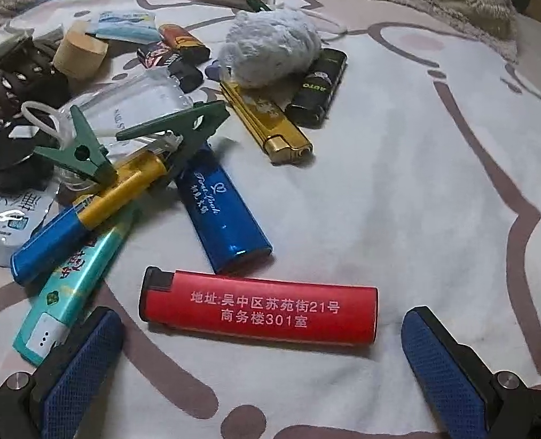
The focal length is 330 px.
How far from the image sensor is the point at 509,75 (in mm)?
213

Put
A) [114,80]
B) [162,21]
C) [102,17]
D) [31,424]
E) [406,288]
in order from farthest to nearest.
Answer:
1. [162,21]
2. [102,17]
3. [114,80]
4. [406,288]
5. [31,424]

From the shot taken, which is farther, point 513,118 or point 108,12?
point 108,12

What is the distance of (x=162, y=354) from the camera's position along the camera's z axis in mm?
96

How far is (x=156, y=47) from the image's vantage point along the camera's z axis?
0.215 metres

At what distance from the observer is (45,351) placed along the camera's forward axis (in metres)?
0.086

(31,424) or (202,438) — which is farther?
(202,438)

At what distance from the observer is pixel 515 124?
0.548 feet

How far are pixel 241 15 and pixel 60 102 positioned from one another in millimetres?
141

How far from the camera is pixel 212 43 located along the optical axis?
0.226 metres

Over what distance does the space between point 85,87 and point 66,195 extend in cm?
11.2

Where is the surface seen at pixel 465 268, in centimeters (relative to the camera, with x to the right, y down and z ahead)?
(7.5, 1.9, 11.0)

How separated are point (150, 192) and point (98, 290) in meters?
0.045

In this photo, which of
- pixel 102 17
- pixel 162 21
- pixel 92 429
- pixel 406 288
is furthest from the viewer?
pixel 162 21

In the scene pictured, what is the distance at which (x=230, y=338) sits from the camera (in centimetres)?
9.9

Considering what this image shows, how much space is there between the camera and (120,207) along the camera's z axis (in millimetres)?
119

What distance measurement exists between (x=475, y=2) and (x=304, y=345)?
41.4 centimetres

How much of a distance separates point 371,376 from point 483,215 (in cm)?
8.8

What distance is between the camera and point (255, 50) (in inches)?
5.97

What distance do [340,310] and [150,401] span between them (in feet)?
0.213

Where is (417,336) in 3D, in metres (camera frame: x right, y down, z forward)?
(0.045, 0.036, 0.089)

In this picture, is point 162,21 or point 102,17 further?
point 162,21

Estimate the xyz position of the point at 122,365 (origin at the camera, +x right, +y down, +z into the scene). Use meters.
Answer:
(-0.048, 0.048, 0.092)
